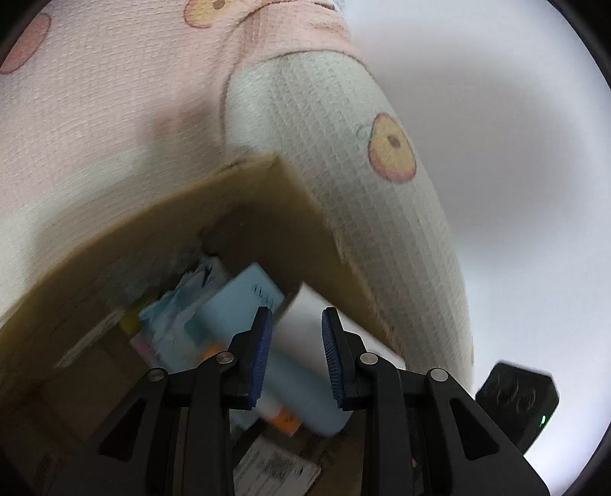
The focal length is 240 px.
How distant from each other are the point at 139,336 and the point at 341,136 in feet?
0.97

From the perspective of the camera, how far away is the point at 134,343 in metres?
0.20

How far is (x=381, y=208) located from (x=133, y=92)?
297 millimetres

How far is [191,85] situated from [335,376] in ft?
1.01

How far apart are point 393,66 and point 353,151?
17.4 cm

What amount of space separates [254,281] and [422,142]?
0.866 feet

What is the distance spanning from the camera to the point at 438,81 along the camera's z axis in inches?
7.90

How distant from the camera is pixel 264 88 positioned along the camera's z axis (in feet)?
0.62

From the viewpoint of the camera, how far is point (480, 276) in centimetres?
27.6

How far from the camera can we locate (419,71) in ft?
0.68

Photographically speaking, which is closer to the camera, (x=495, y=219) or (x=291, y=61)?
(x=291, y=61)

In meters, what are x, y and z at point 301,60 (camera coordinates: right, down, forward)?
(0.000, -0.194, 0.175)

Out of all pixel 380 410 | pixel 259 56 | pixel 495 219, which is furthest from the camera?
pixel 495 219

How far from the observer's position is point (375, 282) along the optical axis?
0.21 meters

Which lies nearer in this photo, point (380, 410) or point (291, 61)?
point (380, 410)

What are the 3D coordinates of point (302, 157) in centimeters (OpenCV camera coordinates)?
(0.0, -9.0, 20.4)

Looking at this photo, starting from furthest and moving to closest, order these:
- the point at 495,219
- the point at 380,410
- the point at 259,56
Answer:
the point at 495,219 > the point at 259,56 > the point at 380,410

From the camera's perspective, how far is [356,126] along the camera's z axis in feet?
0.65

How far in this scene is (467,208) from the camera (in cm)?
25.4

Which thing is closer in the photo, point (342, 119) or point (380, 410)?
point (380, 410)

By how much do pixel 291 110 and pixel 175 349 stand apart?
0.26 meters

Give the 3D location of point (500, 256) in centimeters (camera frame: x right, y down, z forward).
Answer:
(28.4, 0.3, 24.8)

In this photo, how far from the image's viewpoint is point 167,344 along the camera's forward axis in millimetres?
192
